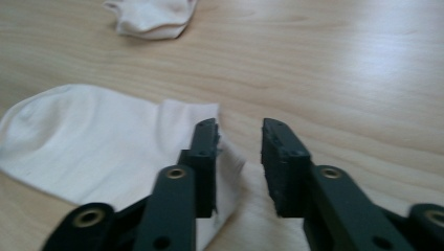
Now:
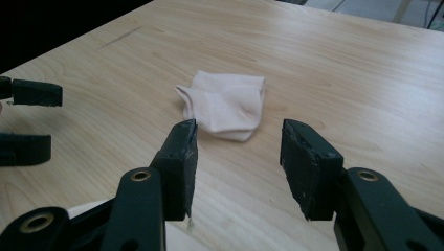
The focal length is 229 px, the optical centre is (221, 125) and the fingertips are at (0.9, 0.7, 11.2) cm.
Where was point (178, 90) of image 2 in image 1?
[107, 6]
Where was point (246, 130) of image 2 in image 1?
[176, 24]
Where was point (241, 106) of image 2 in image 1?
[169, 6]
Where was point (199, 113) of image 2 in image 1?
[128, 17]
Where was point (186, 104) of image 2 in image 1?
[116, 15]
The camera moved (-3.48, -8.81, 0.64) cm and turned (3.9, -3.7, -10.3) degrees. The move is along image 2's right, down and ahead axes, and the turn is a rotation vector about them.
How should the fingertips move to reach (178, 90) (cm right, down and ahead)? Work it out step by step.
Match in image 1: (107, 6)
Lens distortion: small
Without the rotation = (107, 6) rotated by (-3.9, 3.7, 10.3) degrees = (148, 12)
Parallax in y = 12 - 90 = -78 px
Pixels from centre = 12 - 125 = -113 px
Depth = (focal length · move down - pixels from centre · move ahead) / parallax = (229 · (-8.81) - (-113) · 0.64) / (-78) = (-2017.49 - (-72.32)) / (-78) = -1945.17 / (-78) = 24.9 cm
Right of the camera = (x - centre x) · depth / focal length = (178 - 221) · 24.9 / 229 = -4.7 cm
Down from the camera = (y - centre y) · depth / focal length = (90 - 125) · 24.9 / 229 = -3.8 cm
From the fingertips = (right, down, depth) - fingertips = (-4.7, -3.8, 24.9) - (0.9, 0.7, 11.2) = (-5.6, -4.5, 13.7) cm
Between the fingers? no
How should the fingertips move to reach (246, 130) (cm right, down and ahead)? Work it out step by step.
Match in image 1: (176, 24)
Lens distortion: small
Without the rotation = (176, 24) rotated by (-3.9, 3.7, 10.3) degrees = (209, 38)
Parallax in y = 38 - 130 = -92 px
Pixels from centre = 38 - 125 = -87 px
Depth = (focal length · move down - pixels from centre · move ahead) / parallax = (229 · (-8.81) - (-87) · 0.64) / (-92) = (-2017.49 - (-55.68)) / (-92) = -1961.81 / (-92) = 21.3 cm
Right of the camera = (x - centre x) · depth / focal length = (246 - 221) · 21.3 / 229 = 2.3 cm
Down from the camera = (y - centre y) · depth / focal length = (130 - 125) · 21.3 / 229 = 0.5 cm
From the fingertips = (right, down, depth) - fingertips = (2.3, 0.5, 21.3) - (0.9, 0.7, 11.2) = (1.4, -0.2, 10.1) cm
Between the fingers? no
